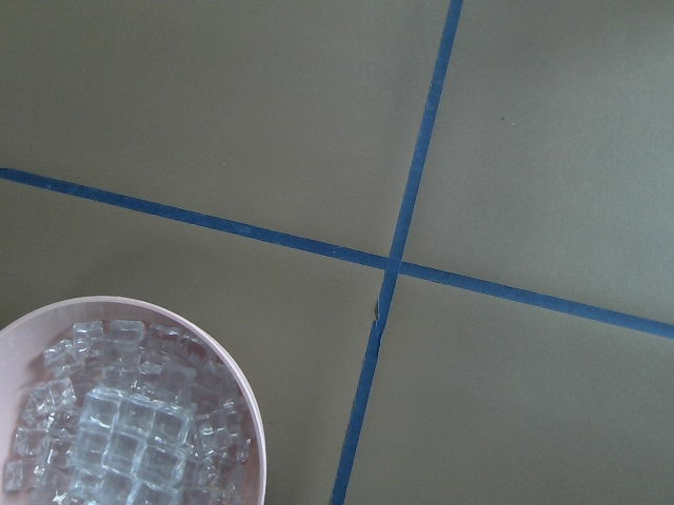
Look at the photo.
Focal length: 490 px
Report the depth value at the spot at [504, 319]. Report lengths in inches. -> That's 14.7 inches.
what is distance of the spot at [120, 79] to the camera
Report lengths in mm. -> I'd say 410 millimeters.
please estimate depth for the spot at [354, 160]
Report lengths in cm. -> It's 39.2 centimeters away.
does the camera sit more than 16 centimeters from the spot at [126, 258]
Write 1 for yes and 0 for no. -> 1
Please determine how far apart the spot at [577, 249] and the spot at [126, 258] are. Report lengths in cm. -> roughly 35.6 centimeters
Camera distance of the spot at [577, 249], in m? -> Somewhere near 0.376 meters.
